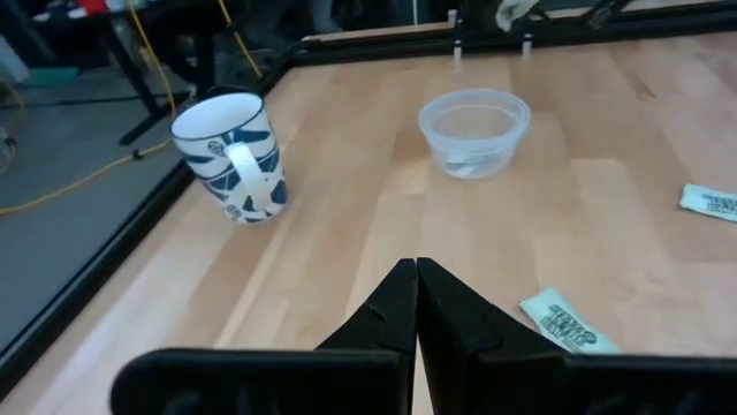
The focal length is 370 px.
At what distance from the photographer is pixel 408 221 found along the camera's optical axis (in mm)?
346

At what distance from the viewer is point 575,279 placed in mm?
273

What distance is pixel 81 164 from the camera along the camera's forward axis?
2.49 m

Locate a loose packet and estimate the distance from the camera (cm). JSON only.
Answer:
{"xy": [563, 321], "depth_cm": 24.9}

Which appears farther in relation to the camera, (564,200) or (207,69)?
(207,69)

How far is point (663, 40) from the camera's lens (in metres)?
0.54

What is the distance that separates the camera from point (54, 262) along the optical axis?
5.805 feet

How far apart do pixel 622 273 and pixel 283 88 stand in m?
0.56

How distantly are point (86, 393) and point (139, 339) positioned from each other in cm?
4.5

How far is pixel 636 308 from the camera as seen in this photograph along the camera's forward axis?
0.25m

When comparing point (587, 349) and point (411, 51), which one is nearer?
point (587, 349)

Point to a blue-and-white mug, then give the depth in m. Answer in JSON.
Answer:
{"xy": [232, 156], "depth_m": 0.298}

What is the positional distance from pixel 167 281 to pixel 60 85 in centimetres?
486.2

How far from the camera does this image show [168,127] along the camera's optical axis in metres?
2.71

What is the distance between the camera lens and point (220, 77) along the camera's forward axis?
119.94 inches

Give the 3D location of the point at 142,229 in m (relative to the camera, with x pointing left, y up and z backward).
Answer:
(0.243, -0.020, -0.391)

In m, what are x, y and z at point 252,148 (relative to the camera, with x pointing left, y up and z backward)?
(0.103, 0.055, -0.323)

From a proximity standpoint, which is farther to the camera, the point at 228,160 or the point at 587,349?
the point at 228,160
